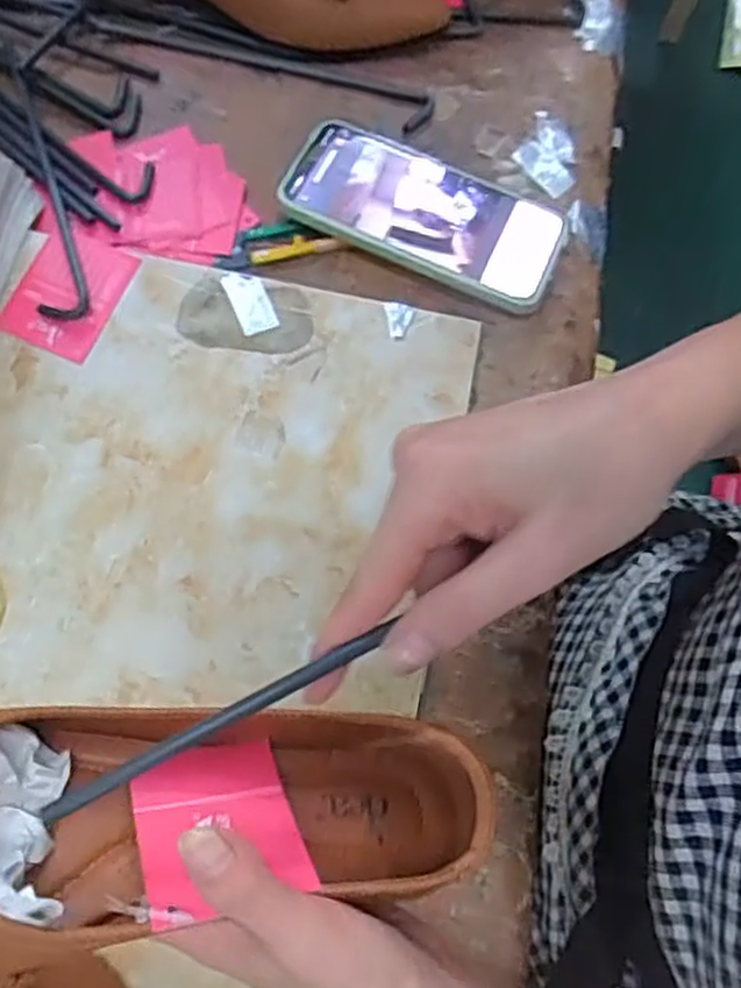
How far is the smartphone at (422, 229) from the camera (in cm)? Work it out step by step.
Edges: (293, 159), (554, 271)
Physical size across the line of sight ≈ 16.6 cm
Size in pixels = √((554 − 293)² + (271 − 159)²) = 284 px
Focal length ≈ 820 px
Distance = focal length × physical size ÷ size in pixels = 820 × 16.6 ÷ 284 = 47.9 cm
